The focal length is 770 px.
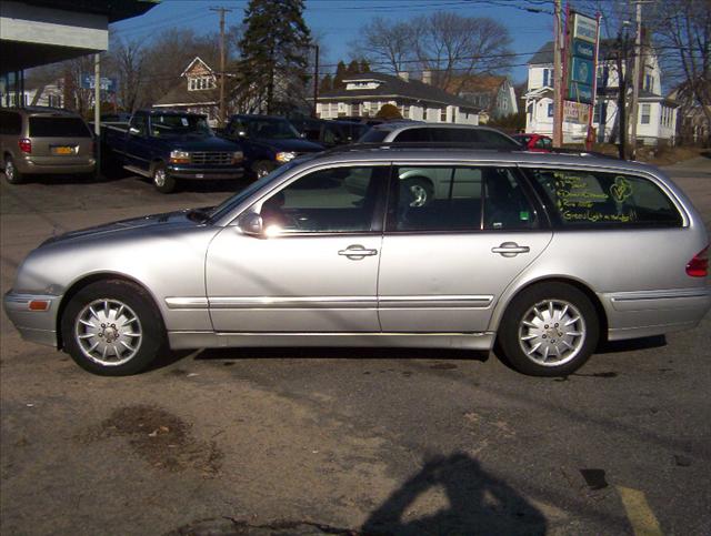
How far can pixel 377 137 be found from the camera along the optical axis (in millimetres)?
15109

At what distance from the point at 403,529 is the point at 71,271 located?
313 cm

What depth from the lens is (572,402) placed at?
5.02 m

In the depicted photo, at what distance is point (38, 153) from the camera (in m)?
18.4

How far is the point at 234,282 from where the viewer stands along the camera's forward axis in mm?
5273

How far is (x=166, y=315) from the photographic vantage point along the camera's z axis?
536cm

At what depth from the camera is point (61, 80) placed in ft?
192

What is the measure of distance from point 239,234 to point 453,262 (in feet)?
4.89

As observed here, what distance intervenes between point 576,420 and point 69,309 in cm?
351

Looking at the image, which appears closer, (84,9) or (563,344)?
(563,344)

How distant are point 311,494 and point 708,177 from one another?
109 ft

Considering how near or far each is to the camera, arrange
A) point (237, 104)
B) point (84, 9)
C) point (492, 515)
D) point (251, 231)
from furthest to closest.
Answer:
point (237, 104)
point (84, 9)
point (251, 231)
point (492, 515)

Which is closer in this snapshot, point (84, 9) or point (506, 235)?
point (506, 235)

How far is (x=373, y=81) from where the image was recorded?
199 feet

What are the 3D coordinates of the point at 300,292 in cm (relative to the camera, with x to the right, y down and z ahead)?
(-38, 17, 528)

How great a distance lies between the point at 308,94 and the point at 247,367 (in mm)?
59597

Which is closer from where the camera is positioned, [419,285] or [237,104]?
[419,285]

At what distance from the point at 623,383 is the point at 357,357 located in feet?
6.44

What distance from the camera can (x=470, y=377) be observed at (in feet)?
18.0

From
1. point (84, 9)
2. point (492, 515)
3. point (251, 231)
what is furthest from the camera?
point (84, 9)

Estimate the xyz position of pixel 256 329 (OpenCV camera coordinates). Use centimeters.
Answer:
(-70, 43, 537)

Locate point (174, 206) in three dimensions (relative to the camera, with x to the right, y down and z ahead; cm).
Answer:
(-418, -142, 1777)

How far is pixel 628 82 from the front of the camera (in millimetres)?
51281
